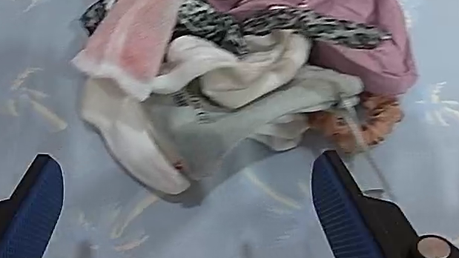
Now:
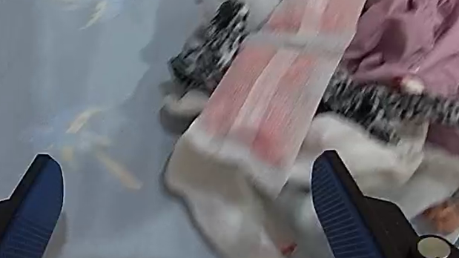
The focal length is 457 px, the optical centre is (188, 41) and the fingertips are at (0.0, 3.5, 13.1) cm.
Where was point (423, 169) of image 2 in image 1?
[295, 81]
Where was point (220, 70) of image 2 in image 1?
[107, 17]
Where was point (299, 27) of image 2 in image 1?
out of view
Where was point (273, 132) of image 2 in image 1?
[135, 51]
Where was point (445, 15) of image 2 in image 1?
out of view
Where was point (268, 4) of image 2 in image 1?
out of view
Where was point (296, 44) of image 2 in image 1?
out of view
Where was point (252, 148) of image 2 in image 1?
[121, 66]
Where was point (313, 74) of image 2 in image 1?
[169, 5]
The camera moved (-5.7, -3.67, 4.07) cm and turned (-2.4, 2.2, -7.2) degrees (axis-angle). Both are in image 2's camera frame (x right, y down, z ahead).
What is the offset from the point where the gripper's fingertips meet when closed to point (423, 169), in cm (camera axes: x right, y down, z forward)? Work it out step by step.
Same point in image 1: (295, 81)
Lens distortion: too large to triangulate
Depth by eye ≈ 16.4 cm
Right of the camera ≈ 9.6 cm
Down from the camera ≈ 5.2 cm
Offset = (right, down, depth) - fingertips = (9.6, 5.2, 16.4) - (0.0, 3.5, 13.1) = (9.6, 1.7, 3.3) cm
Between the fingers? no
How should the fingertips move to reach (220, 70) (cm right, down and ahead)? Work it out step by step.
Same point in image 1: (107, 17)
Lens distortion: small
Corrected for the turn = (107, 17) rotated by (2.4, -2.2, 7.2) degrees = (93, -14)
Disparity in x = 93 - 220 = -127 px
Pixels from centre = 93 - 188 = -95 px
Depth = (focal length * move right - pixels from centre * move ahead) / disparity = (457 * (-5.7) - (-95) * 4.07) / (-127) = (-2604.9 - (-386.65)) / (-127) = -2218.25 / (-127) = 17.5 cm
Right of the camera = (x - centre x) * depth / focal length = (220 - 188) * 17.5 / 457 = 1.2 cm
Down from the camera = (y - centre y) * depth / focal length = (70 - 41) * 17.5 / 457 = 1.1 cm
Offset = (right, down, depth) - fingertips = (1.2, 1.1, 17.5) - (0.0, 3.5, 13.1) = (1.2, -2.4, 4.4) cm
Between the fingers? no
